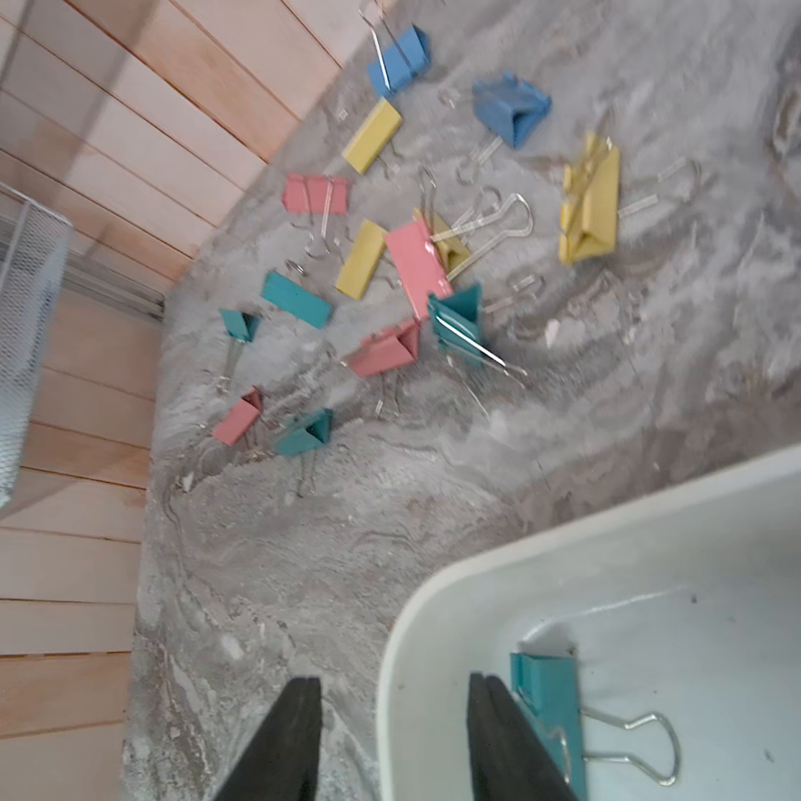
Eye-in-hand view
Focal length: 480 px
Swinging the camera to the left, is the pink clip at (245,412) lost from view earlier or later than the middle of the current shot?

later

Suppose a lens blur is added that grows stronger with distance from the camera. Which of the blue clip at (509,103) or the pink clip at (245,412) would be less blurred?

the blue clip

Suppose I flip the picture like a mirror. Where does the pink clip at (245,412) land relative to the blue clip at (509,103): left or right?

right

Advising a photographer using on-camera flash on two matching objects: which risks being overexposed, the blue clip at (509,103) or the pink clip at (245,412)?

the blue clip

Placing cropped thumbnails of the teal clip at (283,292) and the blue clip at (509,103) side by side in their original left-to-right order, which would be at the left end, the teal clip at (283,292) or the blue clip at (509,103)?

the teal clip

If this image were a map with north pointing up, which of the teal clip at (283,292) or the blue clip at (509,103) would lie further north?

the blue clip

